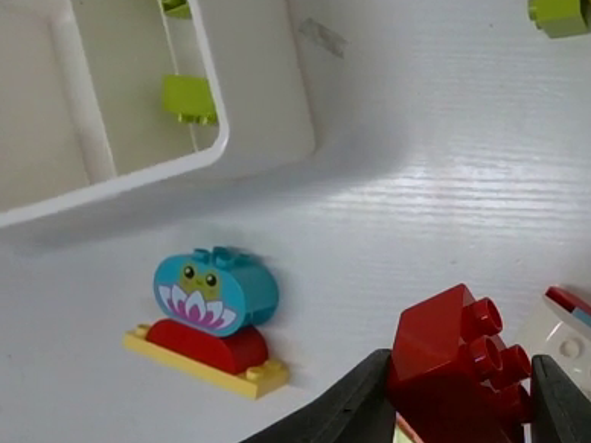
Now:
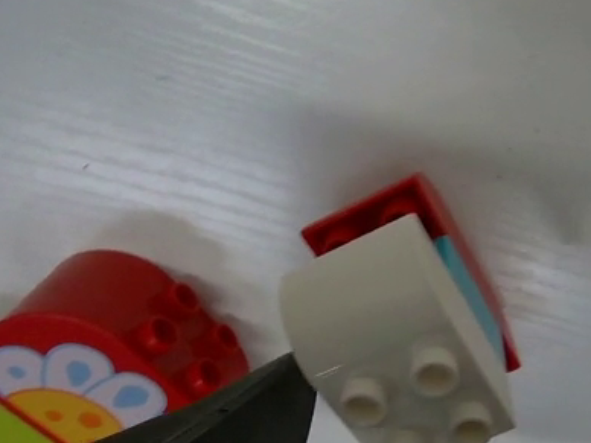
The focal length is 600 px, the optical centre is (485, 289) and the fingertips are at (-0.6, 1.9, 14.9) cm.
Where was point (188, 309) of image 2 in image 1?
[497, 331]
